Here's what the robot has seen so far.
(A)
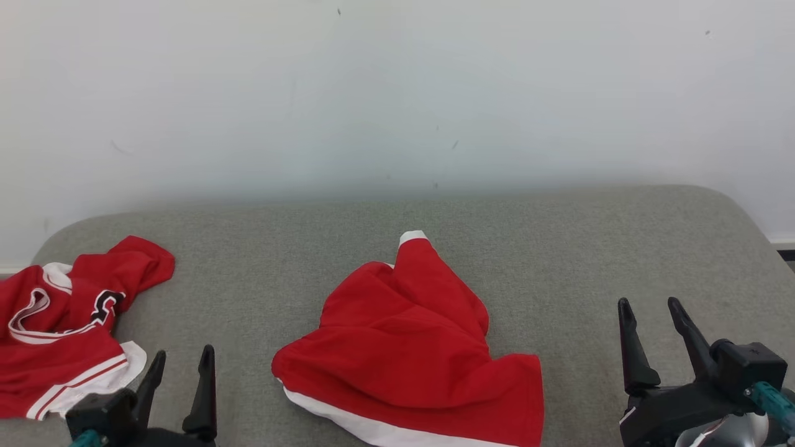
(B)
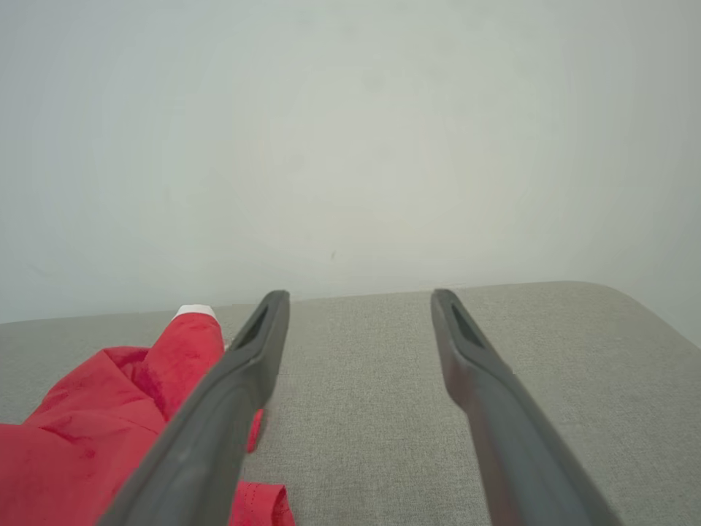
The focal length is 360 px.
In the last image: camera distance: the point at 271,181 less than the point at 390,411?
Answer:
No.
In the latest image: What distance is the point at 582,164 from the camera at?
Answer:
55.0 centimeters.
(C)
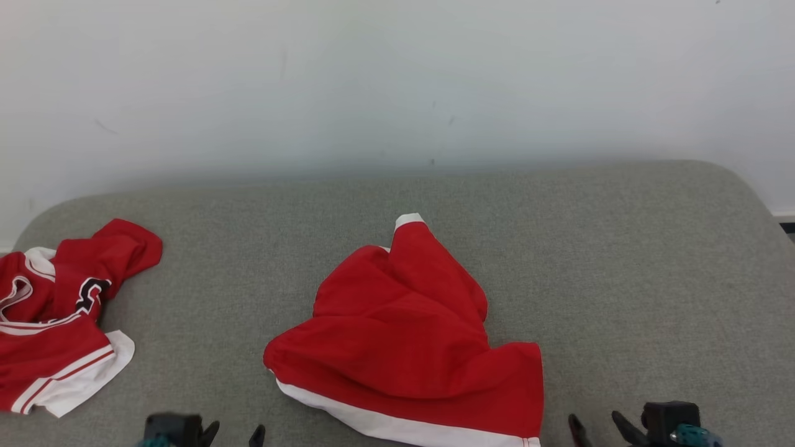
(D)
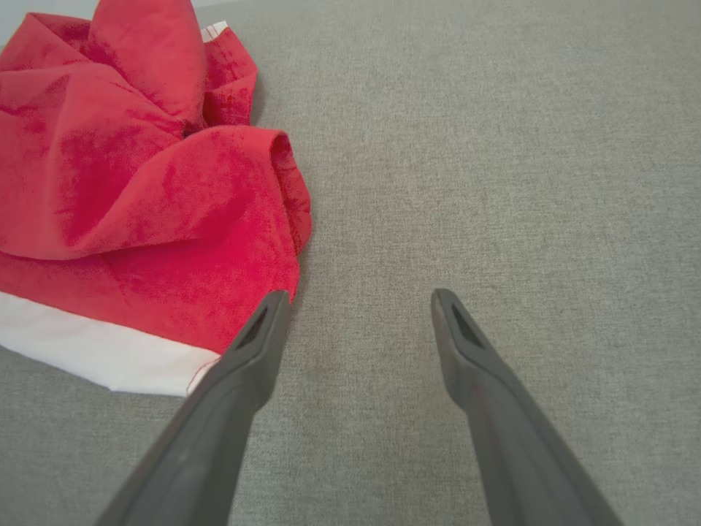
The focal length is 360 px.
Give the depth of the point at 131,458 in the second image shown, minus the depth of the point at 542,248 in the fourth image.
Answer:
6.3 centimeters.
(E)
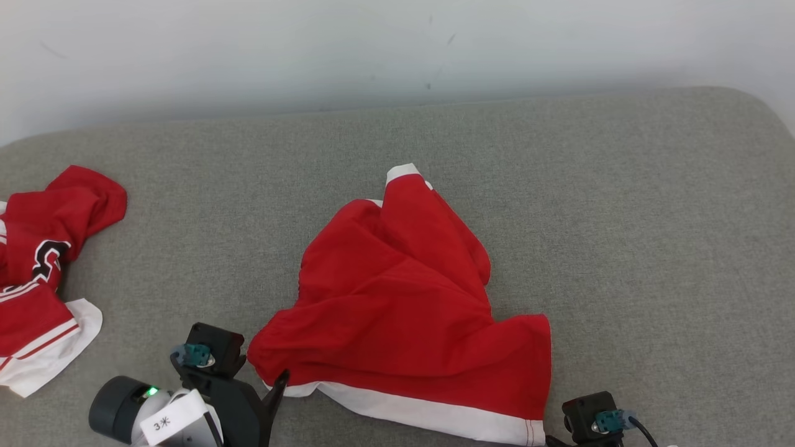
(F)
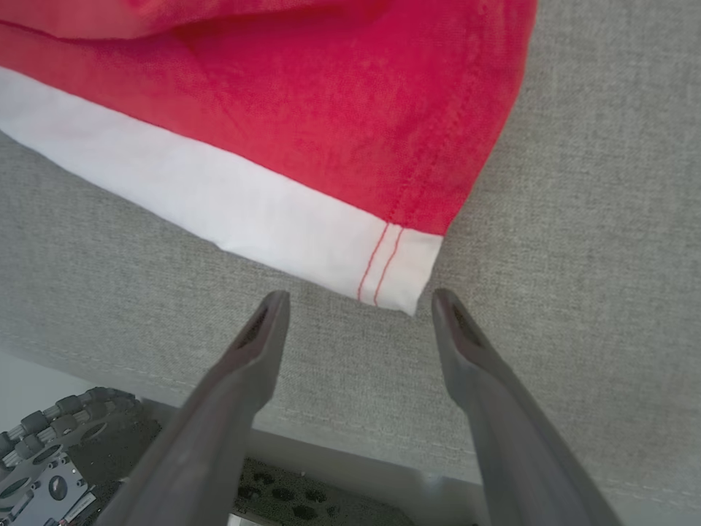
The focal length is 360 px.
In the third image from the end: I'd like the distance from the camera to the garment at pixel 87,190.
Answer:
16.6 centimeters.
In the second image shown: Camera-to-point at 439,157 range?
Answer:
56.1 centimeters.
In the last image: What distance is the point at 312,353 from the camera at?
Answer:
13.0 centimeters.
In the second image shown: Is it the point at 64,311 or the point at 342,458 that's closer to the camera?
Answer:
The point at 342,458.
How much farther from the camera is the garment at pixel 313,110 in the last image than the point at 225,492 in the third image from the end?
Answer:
4.1 centimeters.
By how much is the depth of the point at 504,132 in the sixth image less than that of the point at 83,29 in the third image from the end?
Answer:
14.0 centimeters.
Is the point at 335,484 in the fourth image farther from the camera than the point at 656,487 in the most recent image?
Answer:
Yes.
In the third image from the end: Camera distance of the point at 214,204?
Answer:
15.8 centimeters.
